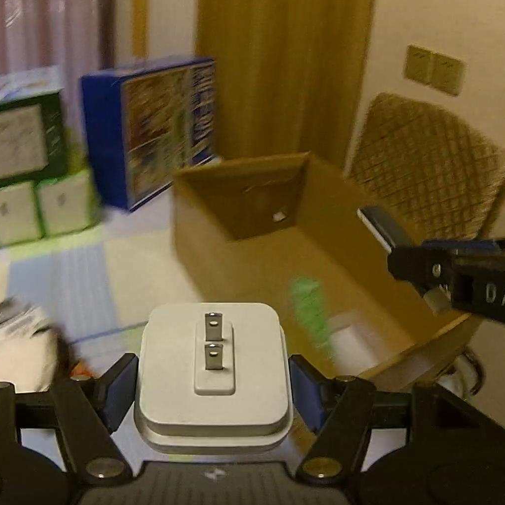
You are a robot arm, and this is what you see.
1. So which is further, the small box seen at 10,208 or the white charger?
The small box.
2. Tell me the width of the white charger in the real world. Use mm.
About 56 millimeters.
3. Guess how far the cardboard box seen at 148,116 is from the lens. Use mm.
About 552 millimeters.
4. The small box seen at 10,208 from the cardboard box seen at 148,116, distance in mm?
About 258 millimeters.
